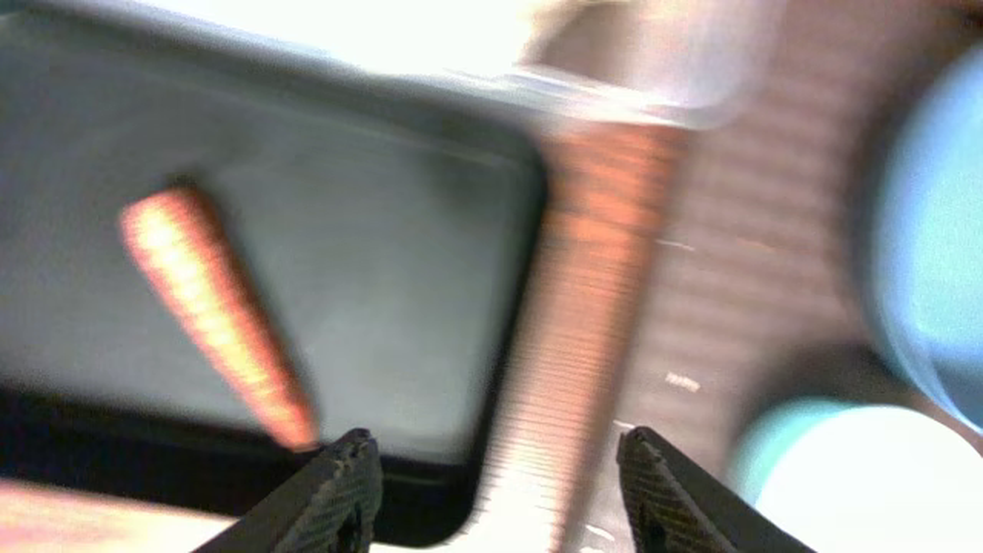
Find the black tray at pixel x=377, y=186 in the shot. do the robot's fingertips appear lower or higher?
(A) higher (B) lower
(B) lower
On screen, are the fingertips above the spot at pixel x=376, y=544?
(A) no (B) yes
(B) yes
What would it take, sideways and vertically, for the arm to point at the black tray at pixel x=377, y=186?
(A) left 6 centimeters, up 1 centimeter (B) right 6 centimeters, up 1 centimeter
(A) left 6 centimeters, up 1 centimeter
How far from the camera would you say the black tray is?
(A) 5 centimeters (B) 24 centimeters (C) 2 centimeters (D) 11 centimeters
(B) 24 centimeters
